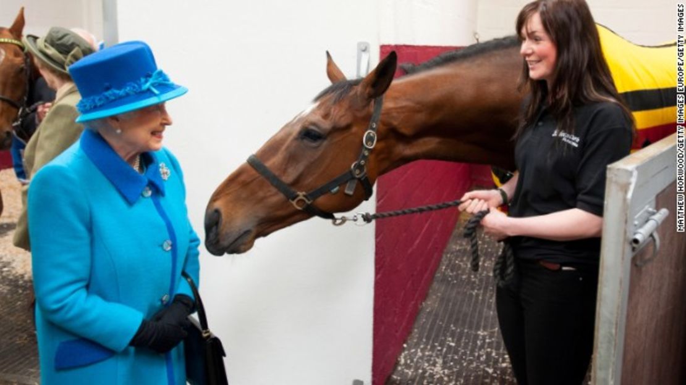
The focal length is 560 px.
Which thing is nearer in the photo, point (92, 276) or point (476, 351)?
point (92, 276)

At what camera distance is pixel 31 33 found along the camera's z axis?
21.2ft

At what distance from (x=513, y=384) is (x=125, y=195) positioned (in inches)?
80.0

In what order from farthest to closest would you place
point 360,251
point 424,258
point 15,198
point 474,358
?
point 15,198 > point 424,258 > point 474,358 > point 360,251

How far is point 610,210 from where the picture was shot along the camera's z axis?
1073 millimetres

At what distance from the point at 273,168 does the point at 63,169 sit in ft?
2.13

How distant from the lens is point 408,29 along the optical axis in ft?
7.74

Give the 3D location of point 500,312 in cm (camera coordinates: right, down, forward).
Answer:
(48, 36, 170)

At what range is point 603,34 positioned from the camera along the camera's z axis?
2158mm

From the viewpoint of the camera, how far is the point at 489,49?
6.81 ft

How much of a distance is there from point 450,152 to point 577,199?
717 mm

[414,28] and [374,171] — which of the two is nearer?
[374,171]

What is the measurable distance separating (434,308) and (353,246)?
1.37m

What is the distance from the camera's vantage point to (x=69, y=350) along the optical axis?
1327mm

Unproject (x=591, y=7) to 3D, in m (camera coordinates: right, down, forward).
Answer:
(2.26, -1.69, 5.13)

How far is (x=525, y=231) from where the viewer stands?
4.66 feet

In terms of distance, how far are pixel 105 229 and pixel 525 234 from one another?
102 centimetres

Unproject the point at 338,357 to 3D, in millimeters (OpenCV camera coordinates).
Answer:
(-17, 680, 2318)

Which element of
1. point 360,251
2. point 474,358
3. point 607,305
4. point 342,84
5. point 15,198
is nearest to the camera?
point 607,305

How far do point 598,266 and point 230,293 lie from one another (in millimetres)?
1463

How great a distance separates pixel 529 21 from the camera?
1.43 meters

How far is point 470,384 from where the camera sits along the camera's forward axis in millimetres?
2617
